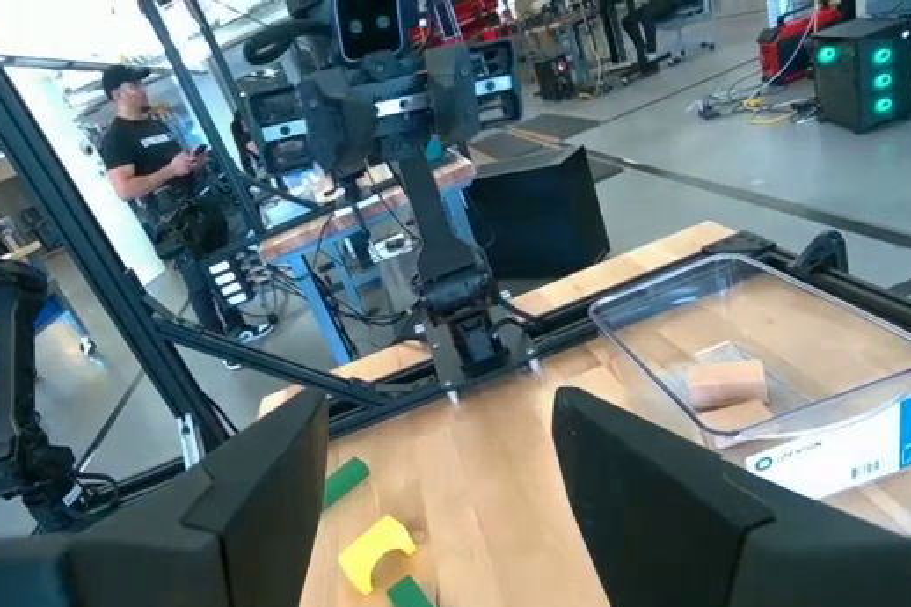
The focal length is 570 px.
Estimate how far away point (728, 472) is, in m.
0.069
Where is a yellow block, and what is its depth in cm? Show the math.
Location: (386, 537)
Edge pixels: (349, 578), (403, 528)
Size in the image = √((403 - 349)² + (578 - 528)²) = 74 px
True size ≈ 6.2 cm
Depth = focal length × true size / size in the image = 570 × 6.2 / 74 = 47.8 cm
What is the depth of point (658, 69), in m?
5.583
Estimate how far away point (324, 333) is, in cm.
206.8
